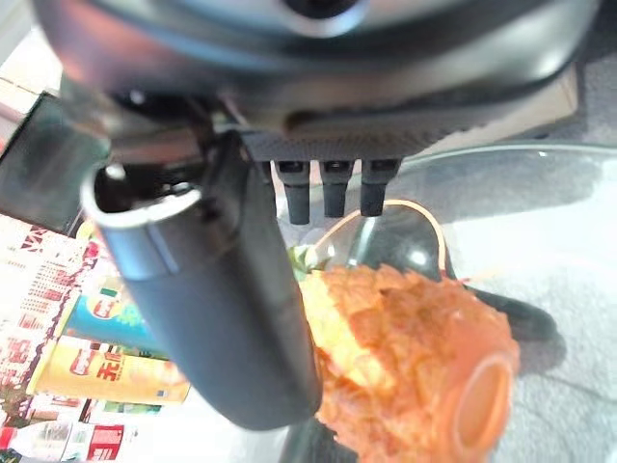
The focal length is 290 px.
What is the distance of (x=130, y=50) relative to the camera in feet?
0.131

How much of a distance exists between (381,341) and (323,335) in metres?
0.026

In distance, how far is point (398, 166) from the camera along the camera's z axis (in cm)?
11.2

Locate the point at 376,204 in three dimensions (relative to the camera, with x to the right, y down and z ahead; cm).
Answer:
(3.2, -1.6, 13.4)

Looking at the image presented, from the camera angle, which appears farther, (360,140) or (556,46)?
(360,140)

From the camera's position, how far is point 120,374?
15.66 inches

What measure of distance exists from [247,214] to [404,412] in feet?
0.356

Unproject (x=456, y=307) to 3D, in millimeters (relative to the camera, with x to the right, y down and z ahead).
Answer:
(71, 32, 137)

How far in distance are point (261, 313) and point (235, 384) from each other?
20mm

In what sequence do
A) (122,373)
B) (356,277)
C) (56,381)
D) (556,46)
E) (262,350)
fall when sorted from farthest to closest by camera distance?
1. (122,373)
2. (56,381)
3. (356,277)
4. (262,350)
5. (556,46)

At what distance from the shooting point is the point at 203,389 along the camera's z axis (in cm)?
6.8

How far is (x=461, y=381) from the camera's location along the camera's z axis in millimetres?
118

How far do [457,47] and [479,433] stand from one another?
149 millimetres

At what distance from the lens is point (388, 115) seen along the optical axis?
0.180 feet

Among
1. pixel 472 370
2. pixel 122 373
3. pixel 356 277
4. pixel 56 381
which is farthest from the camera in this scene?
pixel 122 373

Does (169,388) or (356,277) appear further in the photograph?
(169,388)

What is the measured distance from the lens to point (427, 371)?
0.119 metres

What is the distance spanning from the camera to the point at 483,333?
0.426ft

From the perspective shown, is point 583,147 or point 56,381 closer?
point 583,147

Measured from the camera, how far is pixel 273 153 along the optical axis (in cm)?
7.9

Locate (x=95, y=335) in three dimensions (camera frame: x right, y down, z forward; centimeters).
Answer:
(-28.8, 13.0, 39.4)

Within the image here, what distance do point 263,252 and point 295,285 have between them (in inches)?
0.77
